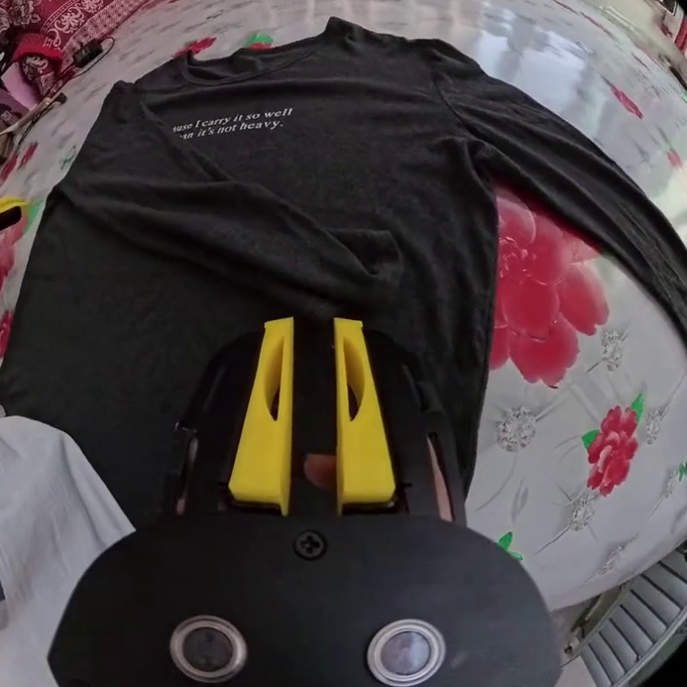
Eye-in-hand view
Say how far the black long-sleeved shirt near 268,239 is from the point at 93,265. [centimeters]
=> About 22.4 cm apart.
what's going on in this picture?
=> a gripper with yellow fingers is held over a dark long-sleeved top spread out on a table with a floral cover.
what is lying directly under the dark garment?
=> a flowery tablecloth
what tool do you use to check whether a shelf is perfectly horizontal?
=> a spirit level
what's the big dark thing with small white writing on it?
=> a long-sleeved shirt
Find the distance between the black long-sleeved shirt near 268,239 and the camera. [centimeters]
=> Somewhere near 21.1 cm.
